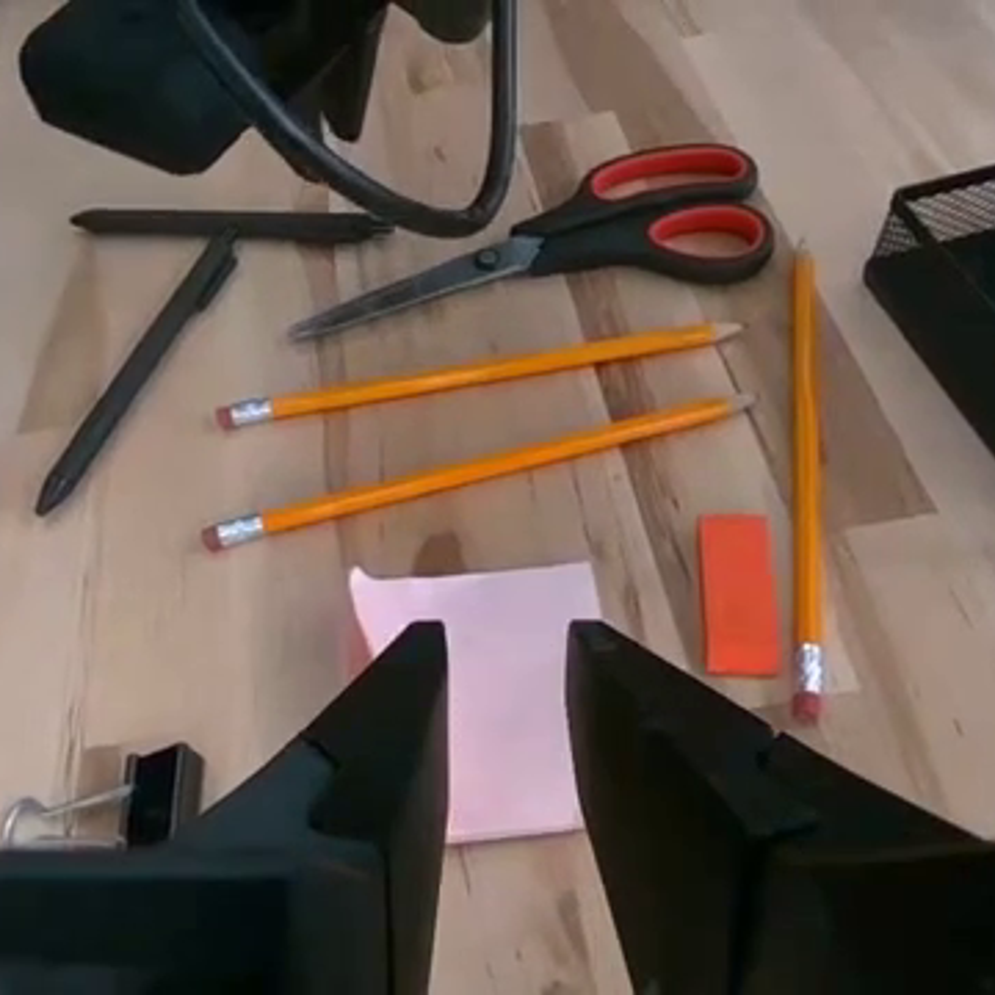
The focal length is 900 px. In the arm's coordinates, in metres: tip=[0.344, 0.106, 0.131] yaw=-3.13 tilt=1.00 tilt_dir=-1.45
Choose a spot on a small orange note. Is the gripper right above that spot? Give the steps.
Small orange note: at (744, 598)
Spot straight below the gripper: (569, 904)
Gap right in the image ≈ 0.057 m
Gap up in the image ≈ 0.079 m
Image right, in the arm's axes = (cos(yaw), sin(yaw)) = (cos(-3.13), sin(-3.13)) = (-1.000, -0.012)
Image up, in the arm's axes = (-sin(yaw), cos(yaw)) = (0.012, -1.000)
Move = gap right × image right + gap up × image up = 0.057 × (-1.000, -0.012) + 0.079 × (0.012, -1.000) = (-0.056, -0.080) m
Target = tip + move = (0.344, 0.106) + (-0.056, -0.080) = (0.288, 0.026) m
Distance to move = √((-0.056)² + (-0.080)²) = 0.098 m
Lined up (within 0.02 m)? 0.098 ≥ 0.02, so no
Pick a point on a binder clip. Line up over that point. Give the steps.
Binder clip: at (131, 797)
Spot straight below the gripper: (569, 904)
Gap right in the image ≈ -0.115 m
Gap up in the image ≈ 0.026 m
Image right, in the arm's axes = (cos(yaw), sin(yaw)) = (cos(-3.13), sin(-3.13)) = (-1.000, -0.012)
Image up, in the arm's axes = (-sin(yaw), cos(yaw)) = (0.012, -1.000)
Move = gap right × image right + gap up × image up = -0.115 × (-1.000, -0.012) + 0.026 × (0.012, -1.000) = (0.115, -0.025) m
Target = tip + move = (0.344, 0.106) + (0.115, -0.025) = (0.459, 0.081) m
Distance to move = √(0.115² + (-0.025)²) = 0.118 m
Lined up before the move (within 0.02 m)? 0.118 ≥ 0.02, so no
